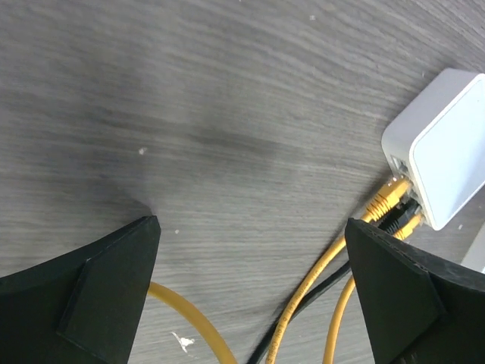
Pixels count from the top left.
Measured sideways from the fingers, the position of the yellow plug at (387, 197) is 89 mm right.
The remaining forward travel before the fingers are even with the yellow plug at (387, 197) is 47 mm.
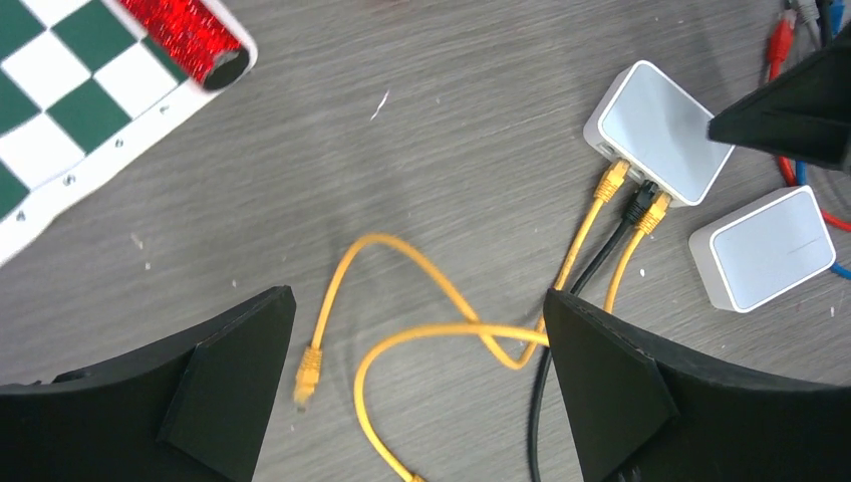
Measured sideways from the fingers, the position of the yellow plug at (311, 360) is 73 mm left.
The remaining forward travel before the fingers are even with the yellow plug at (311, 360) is 44 mm.
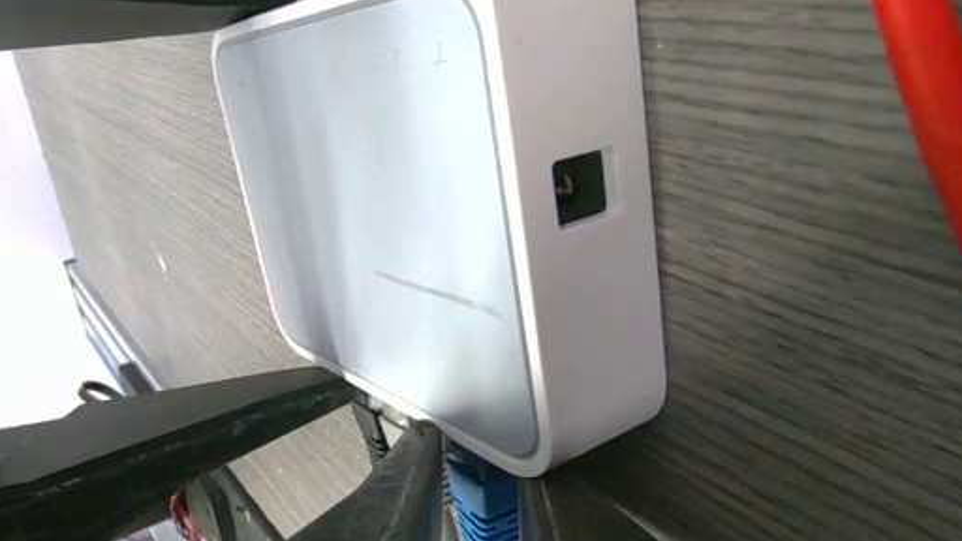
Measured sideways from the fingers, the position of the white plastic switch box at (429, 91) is 5 mm left.
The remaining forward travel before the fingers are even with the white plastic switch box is 8 mm.
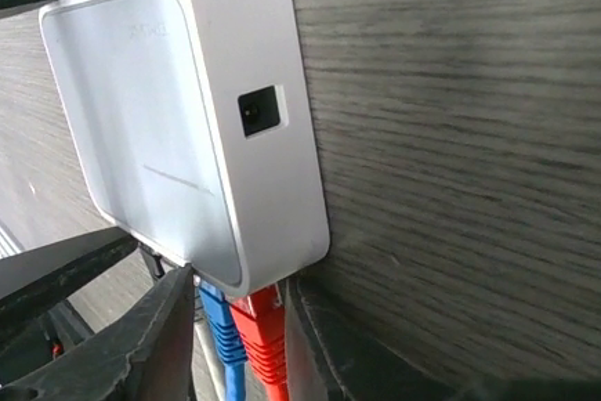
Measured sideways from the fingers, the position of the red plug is 6 mm right.
